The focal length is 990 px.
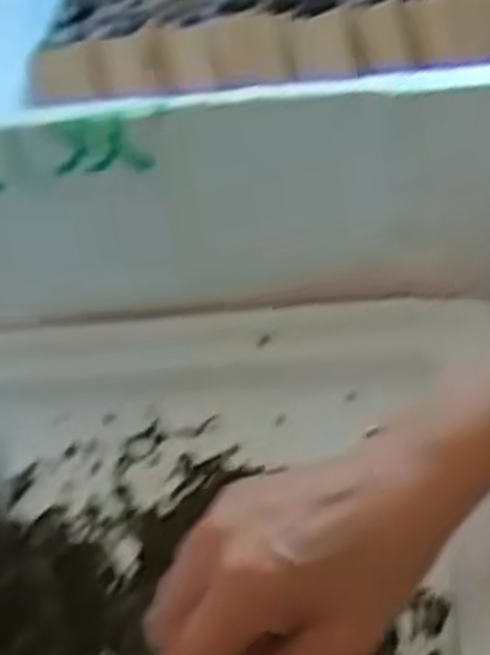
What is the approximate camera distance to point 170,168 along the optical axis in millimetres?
489

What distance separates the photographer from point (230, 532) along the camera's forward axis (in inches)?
13.18

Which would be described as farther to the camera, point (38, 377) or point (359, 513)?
point (38, 377)

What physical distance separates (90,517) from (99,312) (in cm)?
12.2

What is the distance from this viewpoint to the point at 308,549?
32.3cm

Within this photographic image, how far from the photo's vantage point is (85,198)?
19.70 inches

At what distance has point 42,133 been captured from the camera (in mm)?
478

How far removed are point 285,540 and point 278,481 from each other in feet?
0.12

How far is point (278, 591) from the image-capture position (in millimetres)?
321

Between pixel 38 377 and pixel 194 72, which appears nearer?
pixel 38 377

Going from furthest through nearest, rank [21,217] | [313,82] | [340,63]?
1. [340,63]
2. [21,217]
3. [313,82]

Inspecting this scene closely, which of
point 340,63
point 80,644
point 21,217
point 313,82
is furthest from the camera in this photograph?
point 340,63

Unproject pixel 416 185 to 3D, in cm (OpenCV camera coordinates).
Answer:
(8.6, -7.0, 50.1)

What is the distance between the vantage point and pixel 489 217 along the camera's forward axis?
1.710 ft

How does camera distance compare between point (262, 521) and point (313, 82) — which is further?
point (313, 82)

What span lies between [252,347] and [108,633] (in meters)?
0.17

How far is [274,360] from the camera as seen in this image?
1.685 ft

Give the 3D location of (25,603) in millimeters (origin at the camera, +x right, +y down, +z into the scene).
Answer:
(-92, 116, 417)

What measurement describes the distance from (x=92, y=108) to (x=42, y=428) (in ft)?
0.54

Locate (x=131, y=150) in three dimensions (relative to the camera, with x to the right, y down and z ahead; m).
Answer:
(-0.052, -0.082, 0.481)

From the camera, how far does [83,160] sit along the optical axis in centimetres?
48.4

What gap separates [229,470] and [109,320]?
11.4 centimetres

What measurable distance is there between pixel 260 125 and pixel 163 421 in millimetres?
155
